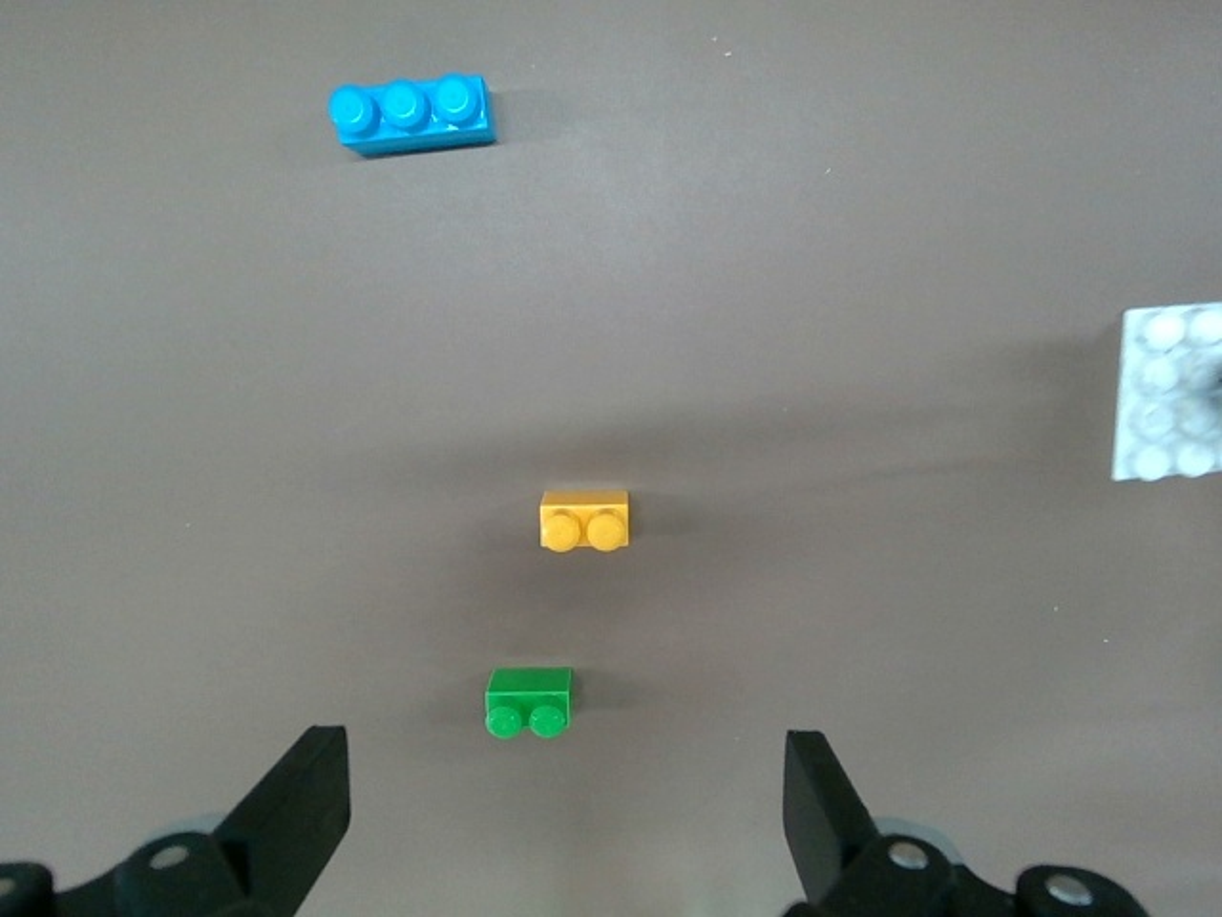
Question: which one is more distant the green two-stud brick near [524, 698] or the block near [443, 113]
Reply in plain English.
Answer: The green two-stud brick.

Question: Q: distance between the block near [443, 113] and the green two-stud brick near [524, 698]? Reply in plain English.
Answer: Looks like 40.2 centimetres.

Question: length the green two-stud brick near [524, 698] please
Reply in plain English.
Answer: Around 6.2 centimetres, longest side.

Question: Next: overall length of the block near [443, 113]. Reply in plain English.
Answer: around 9.6 centimetres

Question: Say the depth of the small orange-yellow plastic two-stud brick near [575, 516]. Reply in plain English.
Answer: Looks like 51.5 centimetres.

Question: Planning a pinch grasp on the small orange-yellow plastic two-stud brick near [575, 516]: how wide is it? Reply in plain English.
Answer: About 4.0 centimetres.

Question: What does the green two-stud brick near [524, 698] measure across? Reply in plain English.
Answer: 4.4 centimetres

